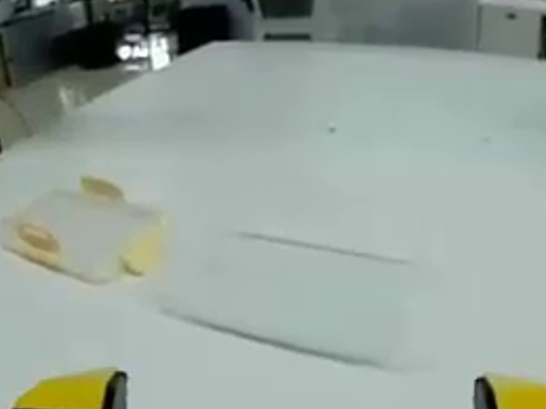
For point (x=266, y=152) versus point (x=173, y=93), closer to the camera is point (x=266, y=152).
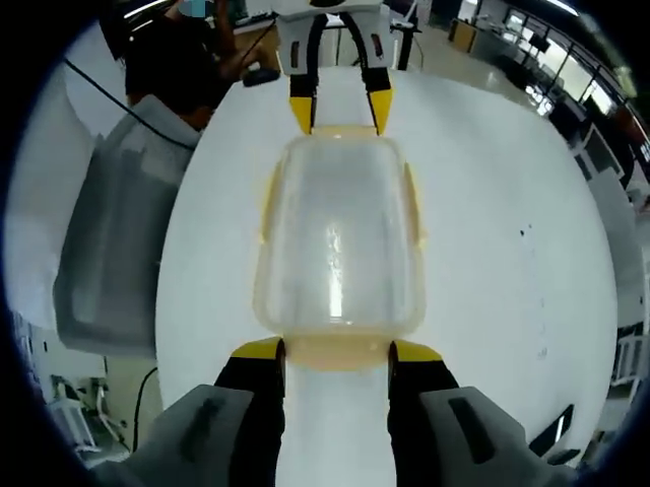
For point (x=492, y=122) versus point (x=497, y=161), closer to the camera is point (x=497, y=161).
